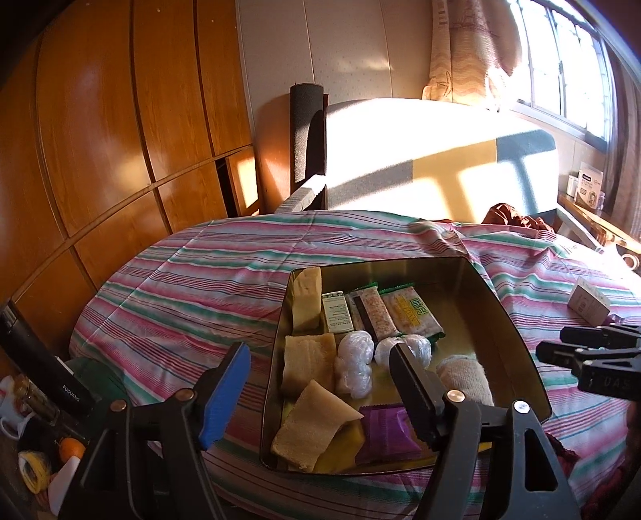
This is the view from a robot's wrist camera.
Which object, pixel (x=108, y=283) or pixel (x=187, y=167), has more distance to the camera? pixel (x=187, y=167)
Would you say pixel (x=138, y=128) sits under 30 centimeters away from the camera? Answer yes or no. no
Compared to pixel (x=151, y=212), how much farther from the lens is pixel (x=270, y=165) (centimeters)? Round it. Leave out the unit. 62
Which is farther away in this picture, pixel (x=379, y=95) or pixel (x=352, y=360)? pixel (x=379, y=95)
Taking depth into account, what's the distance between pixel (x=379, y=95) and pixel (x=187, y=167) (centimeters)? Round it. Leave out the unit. 96
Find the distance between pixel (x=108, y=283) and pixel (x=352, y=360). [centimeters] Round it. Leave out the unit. 68
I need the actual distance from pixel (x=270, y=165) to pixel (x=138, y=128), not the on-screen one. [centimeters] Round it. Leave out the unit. 86
